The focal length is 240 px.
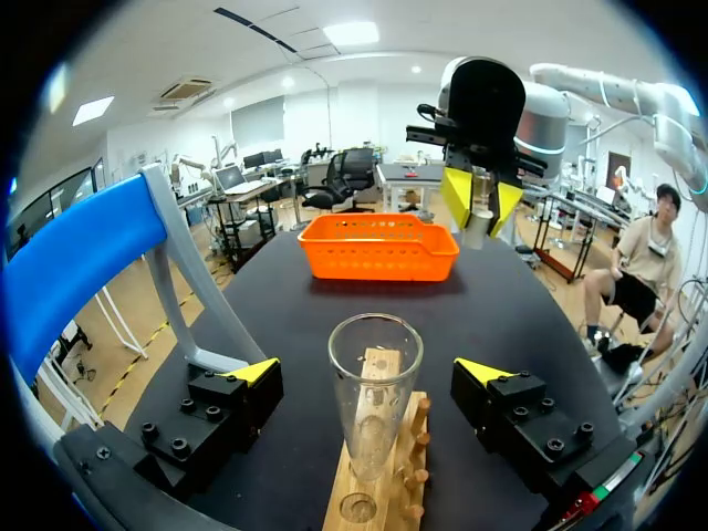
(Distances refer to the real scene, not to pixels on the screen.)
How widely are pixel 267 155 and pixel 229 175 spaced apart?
11.936 feet

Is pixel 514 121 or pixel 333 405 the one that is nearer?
pixel 514 121

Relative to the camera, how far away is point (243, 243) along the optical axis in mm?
2325

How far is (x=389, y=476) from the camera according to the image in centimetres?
15.3

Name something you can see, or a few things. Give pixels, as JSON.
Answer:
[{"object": "glass tube", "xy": [374, 404]}]

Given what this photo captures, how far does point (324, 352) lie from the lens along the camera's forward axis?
0.30m

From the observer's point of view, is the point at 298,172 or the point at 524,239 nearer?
the point at 298,172

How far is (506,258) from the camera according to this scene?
0.51 meters

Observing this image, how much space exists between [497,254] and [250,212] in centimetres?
290.3

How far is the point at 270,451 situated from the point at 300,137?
5.67 m

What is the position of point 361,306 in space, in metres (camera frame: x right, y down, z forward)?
(-0.007, 0.050, 0.383)

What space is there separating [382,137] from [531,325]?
5.04 m

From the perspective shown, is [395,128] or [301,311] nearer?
[301,311]

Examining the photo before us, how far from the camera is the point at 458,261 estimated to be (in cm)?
49.8

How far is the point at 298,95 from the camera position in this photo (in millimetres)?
3973

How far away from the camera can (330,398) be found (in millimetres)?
242

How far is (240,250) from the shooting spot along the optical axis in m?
2.04

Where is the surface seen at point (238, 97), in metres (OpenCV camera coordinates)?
(-2.638, -3.719, 3.275)
